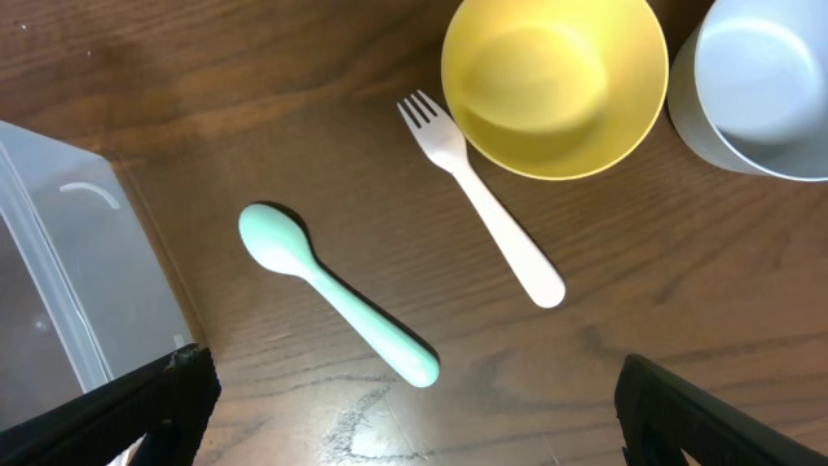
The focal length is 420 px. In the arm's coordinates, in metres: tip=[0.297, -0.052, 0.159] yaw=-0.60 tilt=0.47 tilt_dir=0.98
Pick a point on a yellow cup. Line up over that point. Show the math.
Yellow cup: at (556, 62)
Where the gripper would land: (412, 299)
Gap right in the picture ≈ 0.090 m
Gap up in the picture ≈ 0.149 m
Picture right, in the arm's axes = (cos(yaw), sin(yaw)) = (cos(-0.60), sin(-0.60)) = (0.825, -0.565)
Picture up, in the arm's axes = (-sin(yaw), cos(yaw)) = (0.565, 0.825)
Move = gap right × picture right + gap up × picture up = 0.090 × (0.825, -0.565) + 0.149 × (0.565, 0.825) = (0.158, 0.072) m
Target = tip + move = (0.297, -0.052) + (0.158, 0.072) = (0.455, 0.020) m
Length of the move = √(0.158² + 0.072²) = 0.174 m
Lined up already (within 0.02 m)? 0.174 ≥ 0.02, so no
